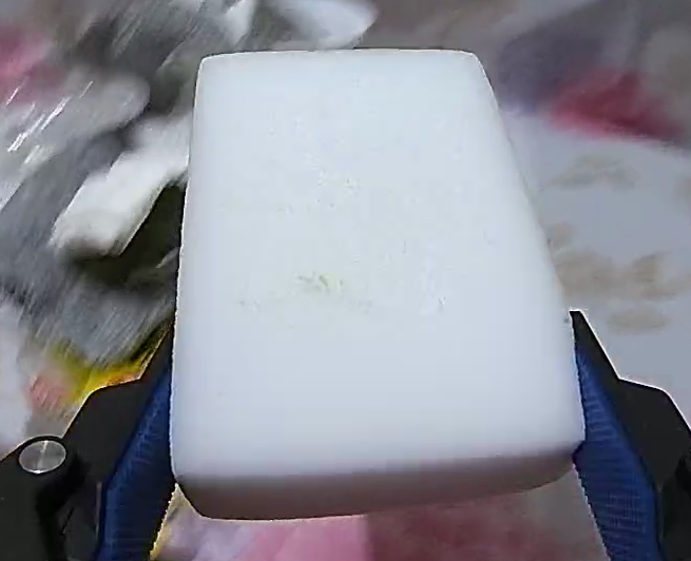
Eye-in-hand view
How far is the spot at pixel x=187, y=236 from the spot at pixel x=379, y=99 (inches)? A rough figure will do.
About 2 inches.
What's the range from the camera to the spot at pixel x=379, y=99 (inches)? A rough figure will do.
About 5 inches.
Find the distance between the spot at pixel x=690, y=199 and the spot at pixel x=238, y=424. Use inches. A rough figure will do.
About 13 inches.
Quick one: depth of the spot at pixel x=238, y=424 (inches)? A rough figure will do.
About 4 inches.
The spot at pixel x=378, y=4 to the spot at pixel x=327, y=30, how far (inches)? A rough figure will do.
About 3 inches.
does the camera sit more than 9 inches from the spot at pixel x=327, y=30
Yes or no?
Yes.
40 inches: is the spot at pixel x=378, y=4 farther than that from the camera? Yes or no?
No.
